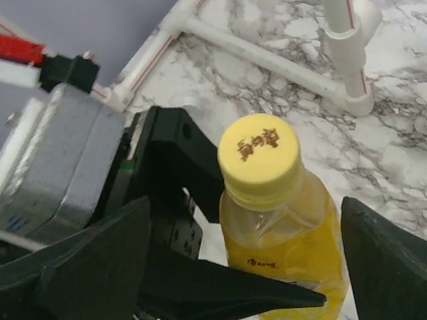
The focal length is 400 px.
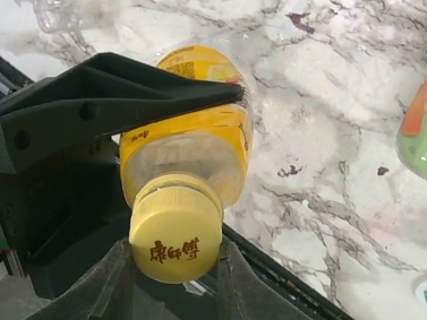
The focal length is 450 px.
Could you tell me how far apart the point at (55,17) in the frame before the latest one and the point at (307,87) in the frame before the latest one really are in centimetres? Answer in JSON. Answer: {"result_cm": 42.0}
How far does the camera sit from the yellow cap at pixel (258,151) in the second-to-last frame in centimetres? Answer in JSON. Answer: {"result_cm": 13.7}
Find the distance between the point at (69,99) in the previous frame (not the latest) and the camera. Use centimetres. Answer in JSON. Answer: {"result_cm": 12.3}
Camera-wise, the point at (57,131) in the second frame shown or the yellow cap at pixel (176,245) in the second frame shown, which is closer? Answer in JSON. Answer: {"result": "yellow cap at pixel (176,245) in the second frame shown"}
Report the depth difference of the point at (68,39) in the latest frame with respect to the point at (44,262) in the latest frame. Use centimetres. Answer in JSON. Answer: {"result_cm": 31.0}
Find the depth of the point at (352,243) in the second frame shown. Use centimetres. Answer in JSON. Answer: {"result_cm": 42.1}
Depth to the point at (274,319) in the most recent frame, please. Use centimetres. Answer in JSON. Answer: {"result_cm": 7.9}
